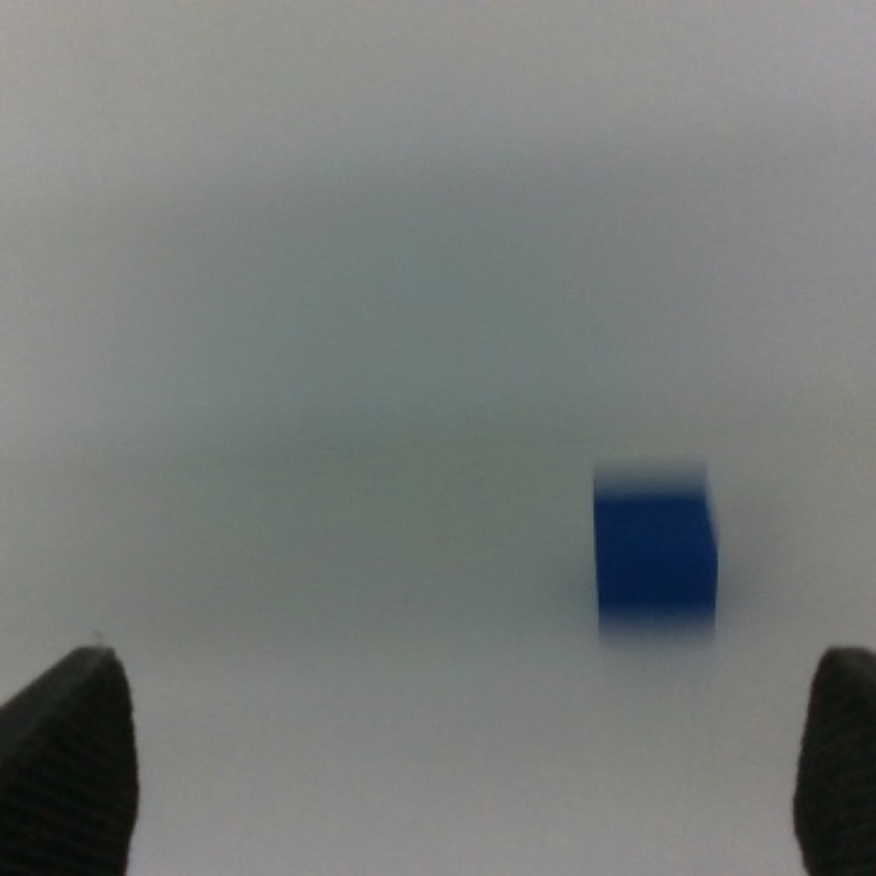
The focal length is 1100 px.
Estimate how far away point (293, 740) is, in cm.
44.2
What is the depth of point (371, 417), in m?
0.604
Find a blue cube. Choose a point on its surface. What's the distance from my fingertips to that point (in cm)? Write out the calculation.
Where the fingertips would meet: pixel (470, 729), depth ≈ 11.9 cm
Blue cube: pixel (655, 538), depth ≈ 45.1 cm
Forward = object depth − fingertip depth = 45.1 − 11.9 = 33.2 cm
Right of the fingertips ≈ 9.4 cm
Down from the fingertips ≈ 1.1 cm
Distance = √(forward² + right² + down²) = √(33.2² + 9.4² + 1.1²) = 34.5 cm
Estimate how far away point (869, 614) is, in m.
0.455
